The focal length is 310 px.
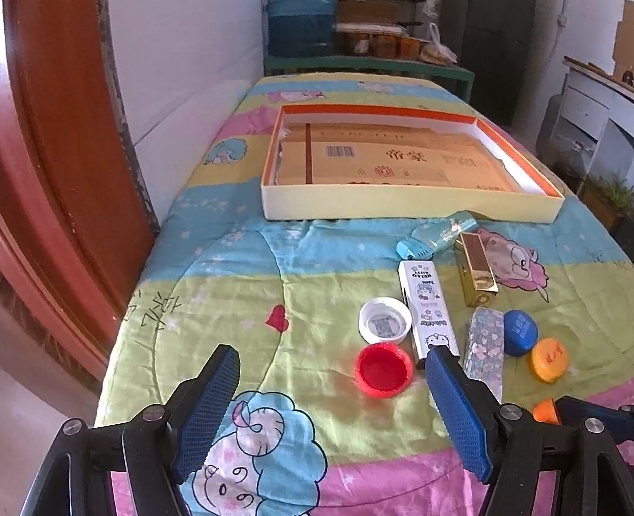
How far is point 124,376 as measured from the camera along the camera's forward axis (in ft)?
0.508

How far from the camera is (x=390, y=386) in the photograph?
0.153 meters

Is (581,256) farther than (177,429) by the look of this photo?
Yes

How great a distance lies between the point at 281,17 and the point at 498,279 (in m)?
1.160

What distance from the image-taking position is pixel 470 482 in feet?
0.366

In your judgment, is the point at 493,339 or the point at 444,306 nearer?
the point at 493,339

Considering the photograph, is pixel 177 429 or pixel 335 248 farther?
pixel 335 248

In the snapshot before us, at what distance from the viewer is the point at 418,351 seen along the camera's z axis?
0.534 feet

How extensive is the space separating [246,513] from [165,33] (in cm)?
38.4

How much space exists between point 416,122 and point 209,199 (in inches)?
12.54

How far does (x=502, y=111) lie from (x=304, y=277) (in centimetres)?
250.1

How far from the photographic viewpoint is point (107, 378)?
154mm

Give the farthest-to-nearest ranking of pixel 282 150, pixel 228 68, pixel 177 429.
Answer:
pixel 228 68
pixel 282 150
pixel 177 429

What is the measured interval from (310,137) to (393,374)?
0.314m

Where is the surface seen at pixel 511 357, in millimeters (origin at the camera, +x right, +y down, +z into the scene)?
(123, 63, 163)

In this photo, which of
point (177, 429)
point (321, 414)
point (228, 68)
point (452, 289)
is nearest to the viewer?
point (177, 429)

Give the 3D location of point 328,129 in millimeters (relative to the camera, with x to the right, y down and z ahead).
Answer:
(14, -177, 405)

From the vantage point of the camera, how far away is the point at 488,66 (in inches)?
65.47

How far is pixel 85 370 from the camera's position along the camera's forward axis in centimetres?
30.8

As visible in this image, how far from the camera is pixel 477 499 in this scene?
4.09 inches

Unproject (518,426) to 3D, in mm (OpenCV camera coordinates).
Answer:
(52, 44, 60)

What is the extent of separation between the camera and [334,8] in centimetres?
88.2

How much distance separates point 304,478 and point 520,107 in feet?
8.930
